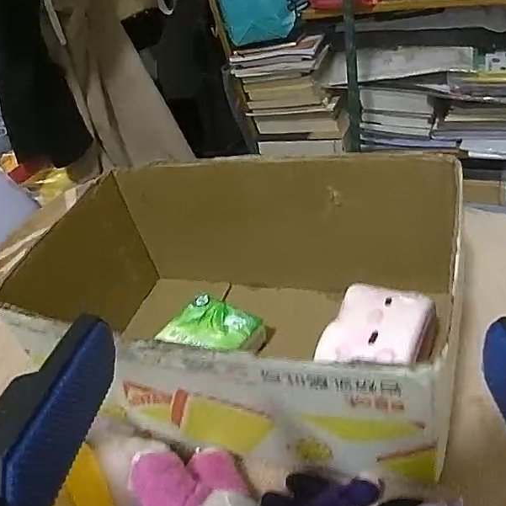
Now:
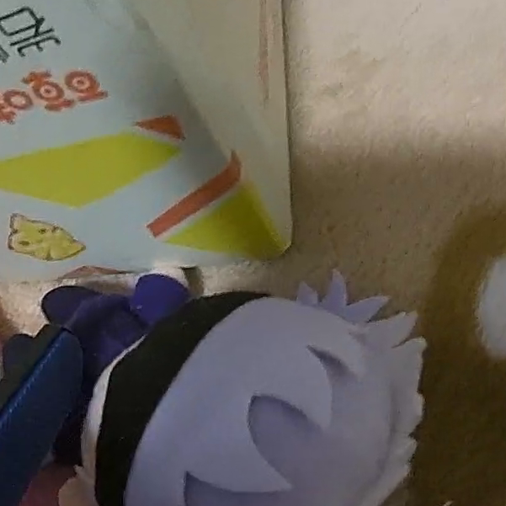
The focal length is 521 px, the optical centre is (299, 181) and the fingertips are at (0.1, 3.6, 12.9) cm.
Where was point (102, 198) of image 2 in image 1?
[362, 441]
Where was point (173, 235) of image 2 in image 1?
[385, 463]
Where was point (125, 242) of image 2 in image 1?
[357, 461]
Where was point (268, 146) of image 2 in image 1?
[444, 429]
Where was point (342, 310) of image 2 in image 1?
out of view
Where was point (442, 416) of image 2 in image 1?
out of view
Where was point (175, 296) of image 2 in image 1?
[374, 493]
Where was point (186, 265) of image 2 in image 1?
[380, 477]
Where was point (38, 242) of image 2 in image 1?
[305, 449]
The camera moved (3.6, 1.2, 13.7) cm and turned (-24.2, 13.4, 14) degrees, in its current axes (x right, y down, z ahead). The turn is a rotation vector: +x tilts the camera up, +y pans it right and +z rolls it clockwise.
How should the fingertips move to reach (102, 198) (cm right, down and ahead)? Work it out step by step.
Same point in image 1: (362, 441)
Lens distortion: too large to triangulate
Estimated depth ≈ 11.1 cm
Right of the camera ≈ -4.4 cm
Down from the camera ≈ 0.4 cm
Offset = (right, down, depth) - fingertips = (-4.4, 0.4, 11.1) - (0.1, 3.6, 12.9) = (-4.5, -3.2, -1.8) cm
Would closing now pinch that exact spot? no
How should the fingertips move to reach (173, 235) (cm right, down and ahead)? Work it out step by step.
Same point in image 1: (385, 463)
Lens distortion: too large to triangulate
Estimated depth ≈ 12.9 cm
Right of the camera = (x - centre x) · depth / focal length = (173 - 299) · 12.9 / 521 = -3.1 cm
Down from the camera = (y - centre y) · depth / focal length = (235 - 181) · 12.9 / 521 = 1.3 cm
Offset = (right, down, depth) - fingertips = (-3.1, 1.3, 12.9) - (0.1, 3.6, 12.9) = (-3.2, -2.3, 0.0) cm
Would closing now pinch that exact spot? no
